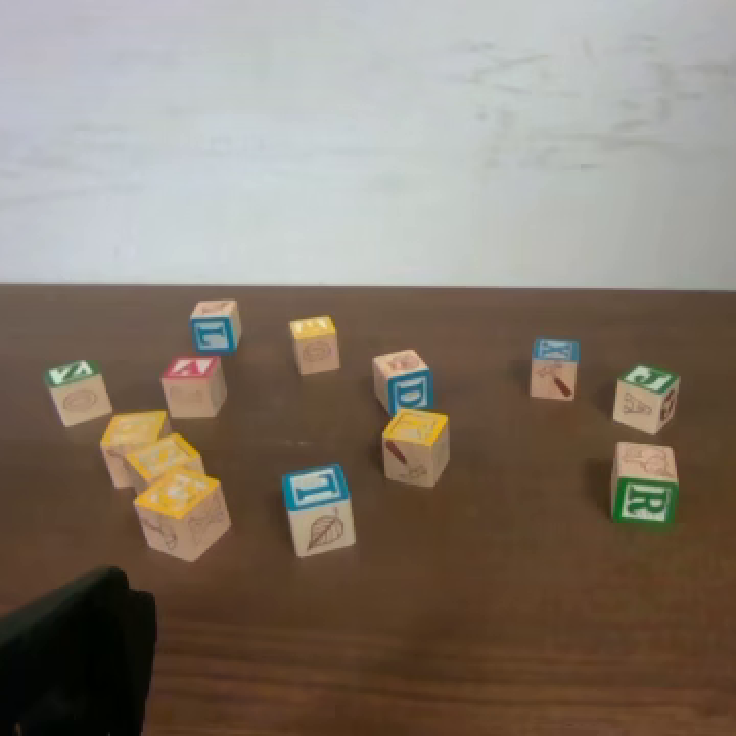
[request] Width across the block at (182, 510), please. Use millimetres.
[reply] 41 mm
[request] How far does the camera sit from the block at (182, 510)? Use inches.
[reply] 12.5 in
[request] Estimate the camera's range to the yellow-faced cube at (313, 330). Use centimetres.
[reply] 48.4 cm
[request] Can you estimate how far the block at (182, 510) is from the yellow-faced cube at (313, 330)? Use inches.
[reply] 7.6 in
